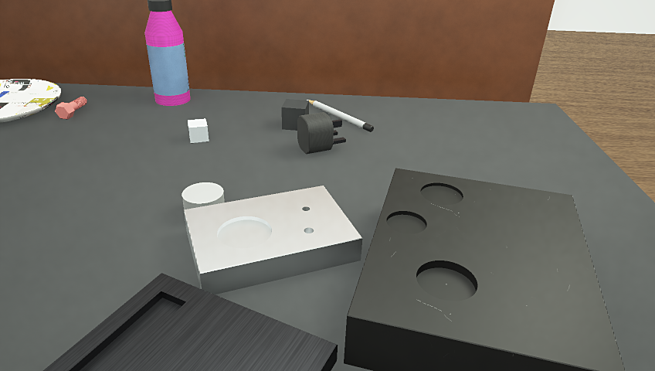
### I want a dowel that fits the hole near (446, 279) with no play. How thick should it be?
40 millimeters

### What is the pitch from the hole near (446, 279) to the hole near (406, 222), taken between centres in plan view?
69 millimeters

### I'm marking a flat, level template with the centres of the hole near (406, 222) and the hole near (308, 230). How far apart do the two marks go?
78 millimeters

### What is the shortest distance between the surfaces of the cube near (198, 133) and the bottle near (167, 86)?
109 millimeters

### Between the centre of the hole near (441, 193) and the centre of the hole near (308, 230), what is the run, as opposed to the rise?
118 millimeters

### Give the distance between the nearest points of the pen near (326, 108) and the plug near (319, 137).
49 millimeters

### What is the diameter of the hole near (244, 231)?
44 millimeters

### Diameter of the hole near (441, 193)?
36 millimeters

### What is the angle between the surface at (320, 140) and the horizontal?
90°

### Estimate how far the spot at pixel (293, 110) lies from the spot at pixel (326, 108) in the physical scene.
77 millimeters

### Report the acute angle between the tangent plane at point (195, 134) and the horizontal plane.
90°

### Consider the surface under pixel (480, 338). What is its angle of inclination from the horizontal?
0°

